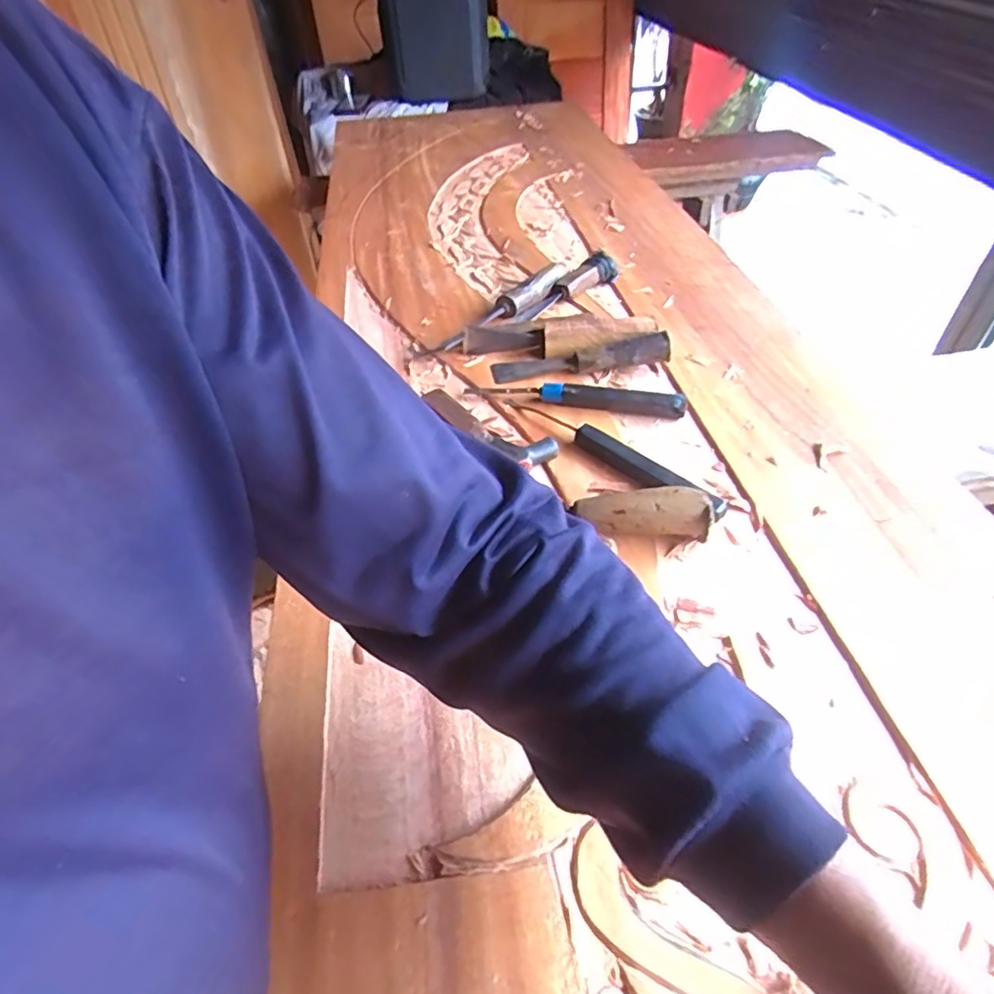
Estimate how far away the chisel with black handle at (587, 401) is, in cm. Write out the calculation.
Opposite edges: (492, 389), (687, 408)
Actual size ≈ 20.3 cm
Apparent size = √((687 - 492)² + (408 - 389)²) = 196 px
Focal length ≈ 590 px
Distance = focal length · actual size / apparent size = 590 · 20.3 / 196 = 61.1 cm
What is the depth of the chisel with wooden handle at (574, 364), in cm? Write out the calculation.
Opposite edges: (493, 380), (671, 345)
Actual size ≈ 19.9 cm
Apparent size = √((671 - 493)² + (380 - 345)²) = 181 px
Distance = focal length · actual size / apparent size = 590 · 19.9 / 181 = 64.9 cm
